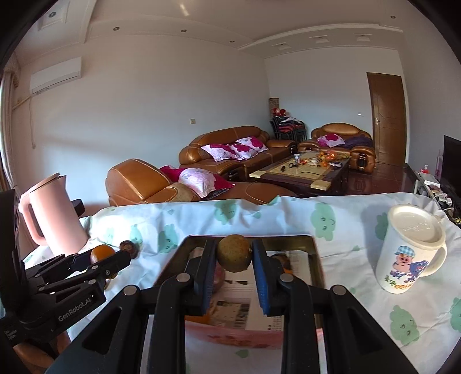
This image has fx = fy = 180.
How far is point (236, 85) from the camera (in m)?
3.196
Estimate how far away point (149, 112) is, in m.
2.122
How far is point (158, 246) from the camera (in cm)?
31.3
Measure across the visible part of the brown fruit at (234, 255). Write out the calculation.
True size ≈ 2.6 cm
Edges: (233, 234), (235, 272)
Apparent size = √((235 − 233)² + (272 − 234)²) = 38 px
